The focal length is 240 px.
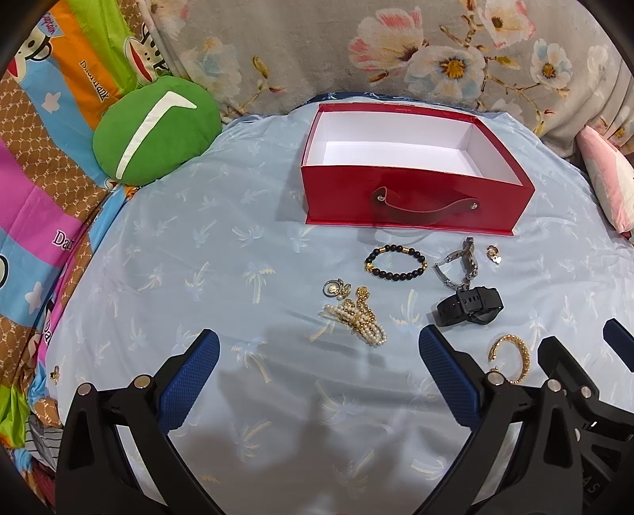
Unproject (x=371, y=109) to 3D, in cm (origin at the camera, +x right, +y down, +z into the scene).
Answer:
(10.5, -28.7, 40.2)

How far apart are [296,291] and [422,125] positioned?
0.407m

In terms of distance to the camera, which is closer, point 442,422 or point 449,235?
point 442,422

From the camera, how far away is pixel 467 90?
43.3 centimetres

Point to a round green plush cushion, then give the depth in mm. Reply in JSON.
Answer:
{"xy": [155, 131], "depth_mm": 440}

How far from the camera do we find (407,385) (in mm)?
197

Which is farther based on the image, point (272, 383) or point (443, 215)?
point (443, 215)

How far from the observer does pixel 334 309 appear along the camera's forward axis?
0.804ft

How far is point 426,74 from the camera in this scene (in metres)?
0.428

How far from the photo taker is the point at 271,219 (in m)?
0.352

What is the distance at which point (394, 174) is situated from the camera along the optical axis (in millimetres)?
258

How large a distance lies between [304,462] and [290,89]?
0.711 meters

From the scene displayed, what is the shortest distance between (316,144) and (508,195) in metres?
0.304

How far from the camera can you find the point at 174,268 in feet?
1.026

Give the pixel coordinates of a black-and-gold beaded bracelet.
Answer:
(394, 262)

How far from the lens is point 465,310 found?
19.9cm

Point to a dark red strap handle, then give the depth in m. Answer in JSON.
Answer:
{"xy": [415, 215], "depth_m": 0.256}

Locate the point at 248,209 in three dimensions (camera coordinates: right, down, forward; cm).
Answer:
(-10.8, -7.5, 37.1)

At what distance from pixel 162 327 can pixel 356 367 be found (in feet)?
0.783

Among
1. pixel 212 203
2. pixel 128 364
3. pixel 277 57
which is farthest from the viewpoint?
pixel 277 57
